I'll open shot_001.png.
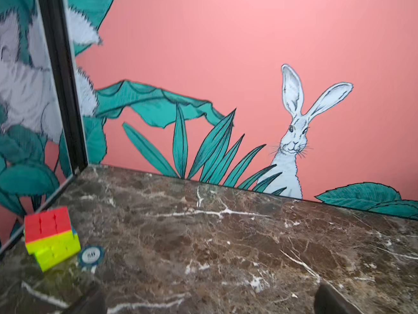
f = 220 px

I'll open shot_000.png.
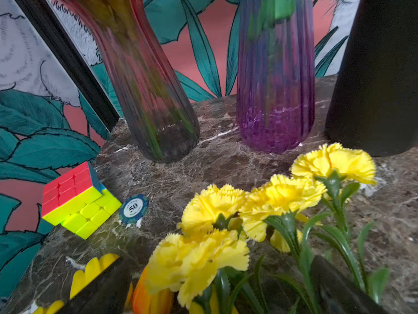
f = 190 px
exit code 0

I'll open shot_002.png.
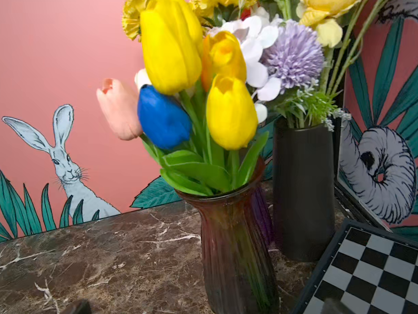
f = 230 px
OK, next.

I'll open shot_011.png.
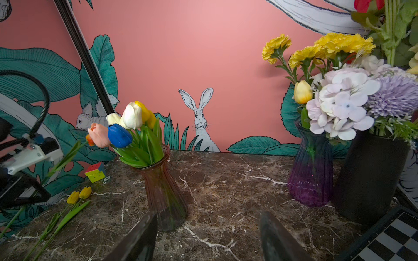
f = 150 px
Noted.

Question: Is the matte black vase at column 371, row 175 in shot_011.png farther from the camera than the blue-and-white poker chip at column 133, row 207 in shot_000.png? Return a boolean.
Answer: True

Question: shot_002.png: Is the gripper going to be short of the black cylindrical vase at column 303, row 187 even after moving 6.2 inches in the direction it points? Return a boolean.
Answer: True

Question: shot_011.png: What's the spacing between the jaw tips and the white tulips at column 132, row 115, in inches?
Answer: 9.6 inches

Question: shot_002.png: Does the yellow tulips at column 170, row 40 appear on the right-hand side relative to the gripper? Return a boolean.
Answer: False

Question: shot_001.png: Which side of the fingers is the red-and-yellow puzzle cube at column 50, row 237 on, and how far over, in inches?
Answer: Left by 8.7 inches

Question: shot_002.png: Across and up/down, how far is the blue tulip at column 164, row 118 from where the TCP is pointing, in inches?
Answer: Left by 1.2 inches; up by 2.0 inches

